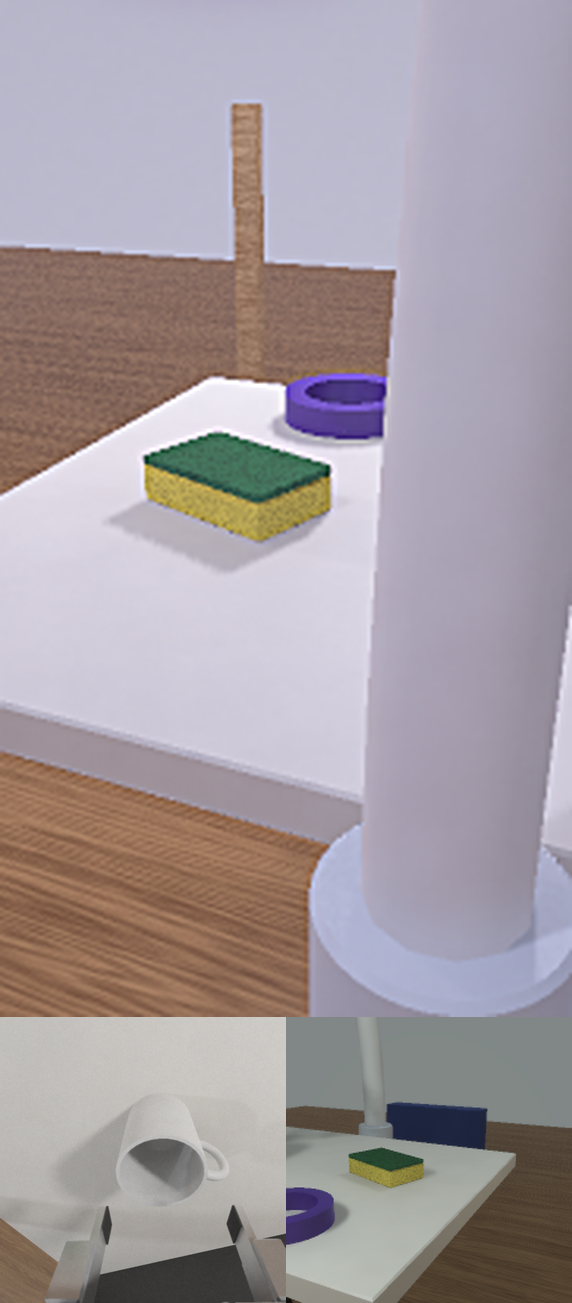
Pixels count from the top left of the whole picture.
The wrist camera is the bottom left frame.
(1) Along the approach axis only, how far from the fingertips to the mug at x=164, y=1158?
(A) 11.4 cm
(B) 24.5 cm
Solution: A
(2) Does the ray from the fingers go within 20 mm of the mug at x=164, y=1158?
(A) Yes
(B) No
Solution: B
